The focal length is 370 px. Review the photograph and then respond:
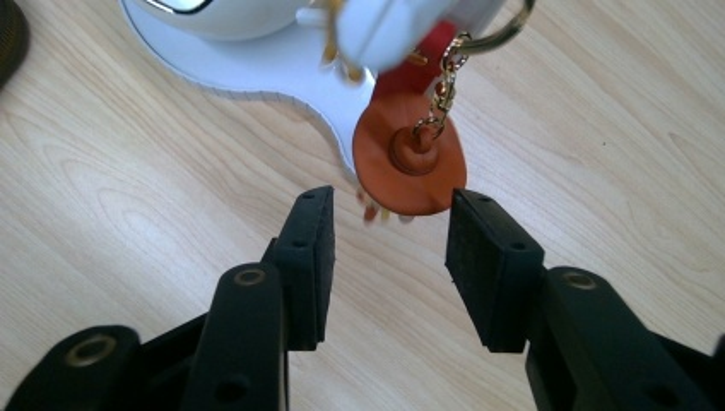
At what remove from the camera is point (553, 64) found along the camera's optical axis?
10.57 inches

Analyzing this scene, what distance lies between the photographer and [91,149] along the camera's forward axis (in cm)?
23.9

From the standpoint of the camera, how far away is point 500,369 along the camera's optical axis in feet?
0.824

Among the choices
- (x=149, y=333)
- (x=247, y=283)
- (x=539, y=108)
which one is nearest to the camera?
(x=247, y=283)

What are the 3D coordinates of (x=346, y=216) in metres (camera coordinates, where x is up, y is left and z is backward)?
(-0.008, 0.010, -0.249)

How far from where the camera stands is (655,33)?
27.7 centimetres

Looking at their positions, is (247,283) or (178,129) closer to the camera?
(247,283)

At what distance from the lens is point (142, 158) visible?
0.241m

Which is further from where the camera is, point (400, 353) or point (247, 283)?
point (400, 353)

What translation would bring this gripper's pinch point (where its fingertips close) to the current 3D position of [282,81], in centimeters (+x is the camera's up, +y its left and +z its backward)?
(8.5, 5.9, -12.4)

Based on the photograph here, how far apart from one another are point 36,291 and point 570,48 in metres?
0.397

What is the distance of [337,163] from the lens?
25.0 cm

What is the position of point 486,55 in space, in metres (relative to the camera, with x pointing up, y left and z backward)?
(0.107, -0.089, -0.265)

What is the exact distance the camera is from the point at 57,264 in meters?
0.233

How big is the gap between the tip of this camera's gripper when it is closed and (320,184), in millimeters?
143

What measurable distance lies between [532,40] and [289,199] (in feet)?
0.684

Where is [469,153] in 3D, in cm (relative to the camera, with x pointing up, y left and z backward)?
(3.6, -7.5, -25.9)

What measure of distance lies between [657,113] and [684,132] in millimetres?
25

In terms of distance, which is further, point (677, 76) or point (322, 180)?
point (677, 76)

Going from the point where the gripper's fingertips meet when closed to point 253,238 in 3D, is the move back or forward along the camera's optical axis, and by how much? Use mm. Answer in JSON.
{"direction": "forward", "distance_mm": 131}

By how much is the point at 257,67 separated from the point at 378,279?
0.158m

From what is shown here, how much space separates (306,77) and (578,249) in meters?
0.221

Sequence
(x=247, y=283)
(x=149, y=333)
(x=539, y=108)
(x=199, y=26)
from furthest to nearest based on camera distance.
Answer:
(x=539, y=108) → (x=149, y=333) → (x=199, y=26) → (x=247, y=283)

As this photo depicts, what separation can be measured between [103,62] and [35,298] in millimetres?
157

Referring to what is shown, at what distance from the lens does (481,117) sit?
0.857ft

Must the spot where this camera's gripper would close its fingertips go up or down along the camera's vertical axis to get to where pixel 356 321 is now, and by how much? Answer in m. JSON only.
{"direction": "down", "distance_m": 0.070}

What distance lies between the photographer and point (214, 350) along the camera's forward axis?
5.3cm
